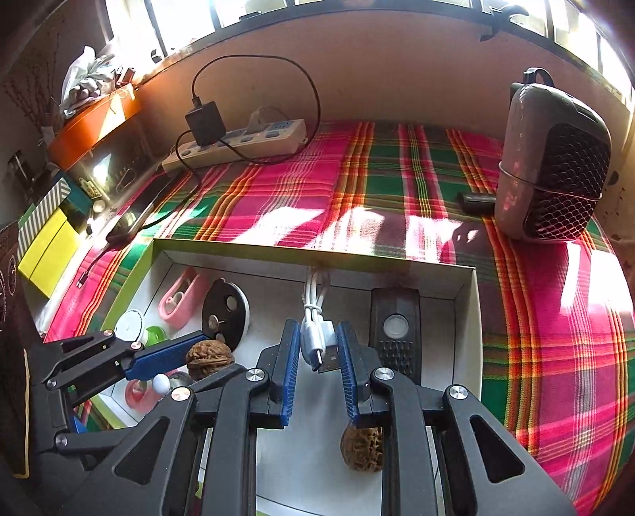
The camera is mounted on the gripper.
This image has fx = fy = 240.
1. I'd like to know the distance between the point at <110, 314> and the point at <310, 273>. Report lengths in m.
0.162m
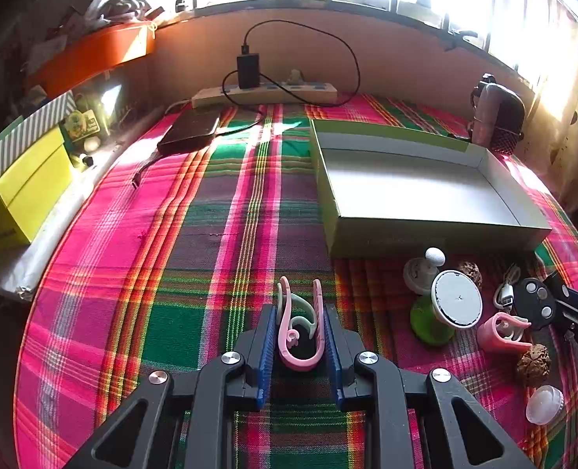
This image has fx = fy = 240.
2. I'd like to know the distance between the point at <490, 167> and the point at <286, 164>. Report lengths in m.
0.264m
